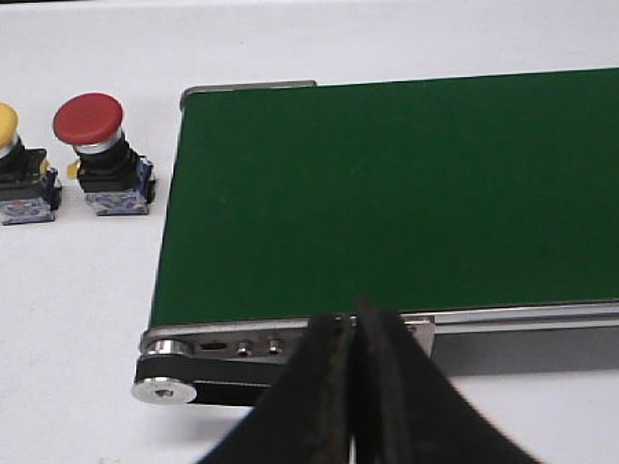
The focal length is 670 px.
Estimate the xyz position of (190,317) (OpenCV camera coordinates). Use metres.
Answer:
(-0.054, 0.038, 0.311)

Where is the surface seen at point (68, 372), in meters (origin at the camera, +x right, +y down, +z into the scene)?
(-0.130, 0.075, 0.379)

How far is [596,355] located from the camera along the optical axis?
13.94 inches

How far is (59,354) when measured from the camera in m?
0.39

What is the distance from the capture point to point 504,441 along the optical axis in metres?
0.07

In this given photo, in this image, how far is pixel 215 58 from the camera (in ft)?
1.70

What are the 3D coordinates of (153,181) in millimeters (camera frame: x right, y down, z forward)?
(-101, -33, 444)

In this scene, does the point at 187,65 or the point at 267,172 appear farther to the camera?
the point at 187,65

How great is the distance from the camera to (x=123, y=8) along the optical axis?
56.2 cm

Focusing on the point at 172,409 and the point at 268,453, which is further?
the point at 172,409

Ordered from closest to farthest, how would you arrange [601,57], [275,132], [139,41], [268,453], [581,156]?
[268,453] < [581,156] < [275,132] < [601,57] < [139,41]

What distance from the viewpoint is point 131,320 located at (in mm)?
394

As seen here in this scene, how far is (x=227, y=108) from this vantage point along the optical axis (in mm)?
387

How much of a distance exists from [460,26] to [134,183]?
0.28m

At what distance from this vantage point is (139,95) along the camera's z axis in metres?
0.50

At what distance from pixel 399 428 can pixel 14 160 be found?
0.38 m

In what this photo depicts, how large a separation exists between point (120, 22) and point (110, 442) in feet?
1.13

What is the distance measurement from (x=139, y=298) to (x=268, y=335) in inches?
4.91

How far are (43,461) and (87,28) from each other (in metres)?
0.34

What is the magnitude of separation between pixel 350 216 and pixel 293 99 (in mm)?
89

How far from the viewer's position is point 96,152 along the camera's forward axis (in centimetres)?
38.8

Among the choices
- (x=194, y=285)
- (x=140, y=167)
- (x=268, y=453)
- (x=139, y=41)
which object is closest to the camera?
(x=268, y=453)

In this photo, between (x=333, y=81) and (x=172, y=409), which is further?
(x=333, y=81)
